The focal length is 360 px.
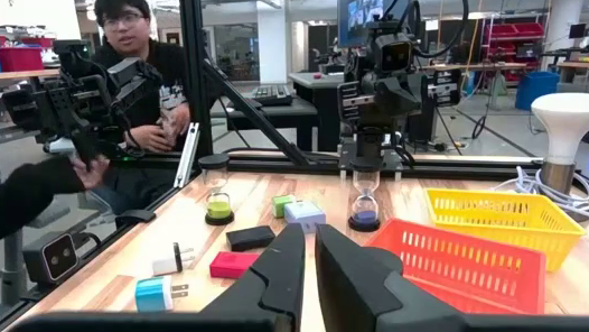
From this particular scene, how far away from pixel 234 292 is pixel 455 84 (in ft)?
1.90

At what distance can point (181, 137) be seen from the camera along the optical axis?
32.27 inches

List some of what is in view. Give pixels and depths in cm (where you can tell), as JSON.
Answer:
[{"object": "red block", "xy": [234, 266], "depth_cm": 41.4}, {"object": "tabletop", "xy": [252, 202], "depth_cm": 64.0}, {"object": "orange basket", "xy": [465, 267], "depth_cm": 40.5}, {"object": "yellow basket", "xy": [498, 220]}]

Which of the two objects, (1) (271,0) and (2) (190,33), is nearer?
(2) (190,33)

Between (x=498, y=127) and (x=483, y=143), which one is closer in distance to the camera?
(x=483, y=143)

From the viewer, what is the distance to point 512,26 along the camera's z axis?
4346mm

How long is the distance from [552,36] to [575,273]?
503.3 centimetres

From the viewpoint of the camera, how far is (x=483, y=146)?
3.52 metres

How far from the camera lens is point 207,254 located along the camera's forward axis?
472 millimetres

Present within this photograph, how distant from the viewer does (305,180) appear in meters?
0.75

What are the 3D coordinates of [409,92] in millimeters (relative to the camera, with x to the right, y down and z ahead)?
(160, -102, 521)

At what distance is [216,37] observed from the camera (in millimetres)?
4195

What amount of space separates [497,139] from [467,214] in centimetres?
367.9

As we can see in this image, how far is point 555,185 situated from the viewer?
568 mm

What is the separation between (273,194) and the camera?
0.68 m

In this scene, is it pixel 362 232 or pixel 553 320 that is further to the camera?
pixel 362 232

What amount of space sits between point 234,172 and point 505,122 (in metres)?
4.46

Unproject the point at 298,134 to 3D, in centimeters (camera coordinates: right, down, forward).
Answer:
(1.2, -11.0, 127.7)
